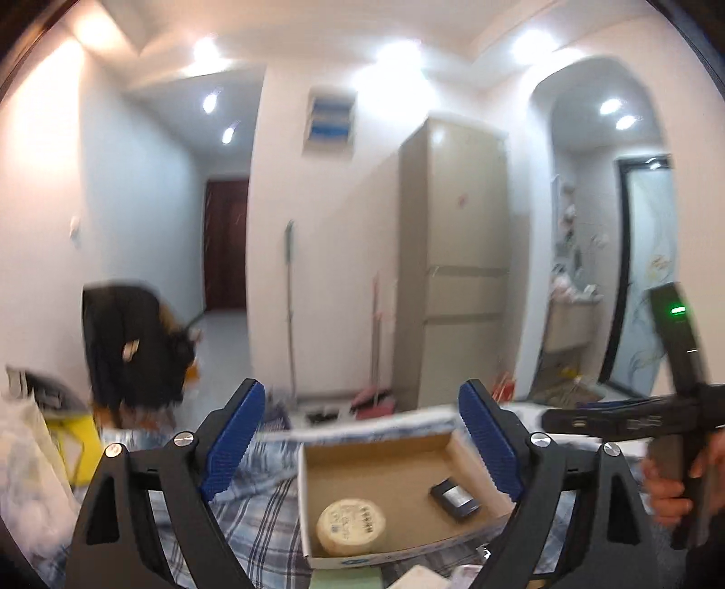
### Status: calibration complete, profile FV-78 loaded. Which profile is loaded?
Profile FV-78

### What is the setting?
It is a brightly lit room in a home.

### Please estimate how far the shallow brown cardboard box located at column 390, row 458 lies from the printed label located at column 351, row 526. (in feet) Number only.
0.6

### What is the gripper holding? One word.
Nothing

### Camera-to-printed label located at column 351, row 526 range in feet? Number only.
0.7

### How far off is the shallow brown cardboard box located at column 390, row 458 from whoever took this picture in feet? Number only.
1.3

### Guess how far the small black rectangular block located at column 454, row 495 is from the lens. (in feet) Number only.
0.9

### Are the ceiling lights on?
Yes, the ceiling lights are on.

